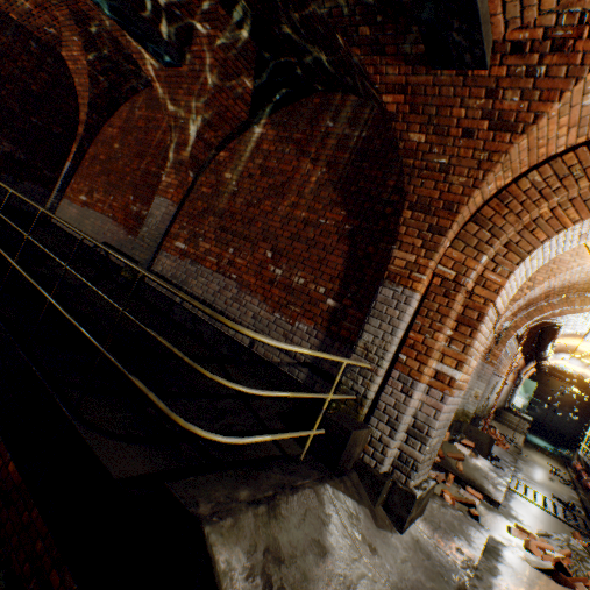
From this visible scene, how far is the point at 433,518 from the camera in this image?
440 cm

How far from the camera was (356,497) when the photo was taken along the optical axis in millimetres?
3611

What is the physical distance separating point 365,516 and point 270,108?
6.14m

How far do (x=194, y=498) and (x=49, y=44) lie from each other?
10697 millimetres

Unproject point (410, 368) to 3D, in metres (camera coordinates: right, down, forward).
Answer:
(1.24, 0.78, 3.96)

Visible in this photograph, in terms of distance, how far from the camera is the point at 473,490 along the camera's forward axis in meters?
6.43

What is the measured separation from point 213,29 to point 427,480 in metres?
6.52

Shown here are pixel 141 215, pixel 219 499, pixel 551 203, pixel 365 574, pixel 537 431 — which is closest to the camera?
pixel 219 499

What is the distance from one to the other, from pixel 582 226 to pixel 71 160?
10908 millimetres

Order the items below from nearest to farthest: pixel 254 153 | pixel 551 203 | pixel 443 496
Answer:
pixel 551 203
pixel 443 496
pixel 254 153

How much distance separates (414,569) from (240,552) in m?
1.92

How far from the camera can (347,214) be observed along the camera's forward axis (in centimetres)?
500

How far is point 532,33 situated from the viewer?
2.87 metres

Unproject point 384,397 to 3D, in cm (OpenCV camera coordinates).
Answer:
(98, 110, 404)

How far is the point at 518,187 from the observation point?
3.74 m

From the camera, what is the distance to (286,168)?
5.83 meters

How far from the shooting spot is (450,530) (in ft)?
14.4

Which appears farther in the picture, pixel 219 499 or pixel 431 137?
pixel 431 137

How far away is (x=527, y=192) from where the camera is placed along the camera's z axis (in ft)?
12.1

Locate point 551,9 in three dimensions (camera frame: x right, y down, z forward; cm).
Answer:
(200, -223, 270)

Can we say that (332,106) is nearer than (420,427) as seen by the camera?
No

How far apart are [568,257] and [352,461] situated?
589 centimetres
